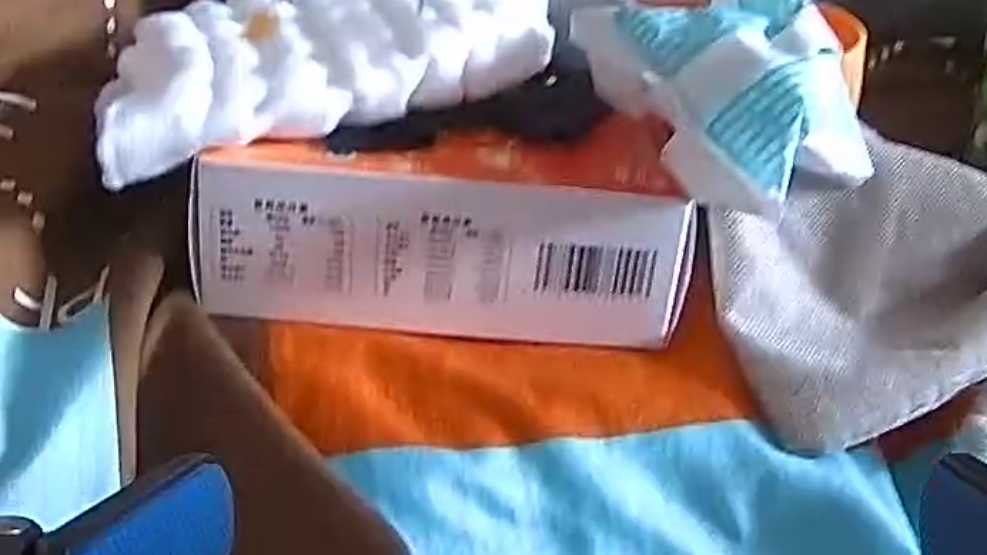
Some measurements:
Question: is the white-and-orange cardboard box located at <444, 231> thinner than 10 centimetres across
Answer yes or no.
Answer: Yes

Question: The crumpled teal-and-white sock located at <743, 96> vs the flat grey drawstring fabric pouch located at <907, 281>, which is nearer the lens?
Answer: The crumpled teal-and-white sock, it seems.

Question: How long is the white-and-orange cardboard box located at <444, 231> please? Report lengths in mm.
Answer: It's 129 millimetres long.

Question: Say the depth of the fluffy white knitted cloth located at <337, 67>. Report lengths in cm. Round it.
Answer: 26 centimetres.

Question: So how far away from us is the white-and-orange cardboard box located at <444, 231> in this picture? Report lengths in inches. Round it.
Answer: Depth: 11 inches.

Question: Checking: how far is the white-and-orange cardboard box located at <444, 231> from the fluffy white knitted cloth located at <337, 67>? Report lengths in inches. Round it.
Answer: Straight line: 2 inches.

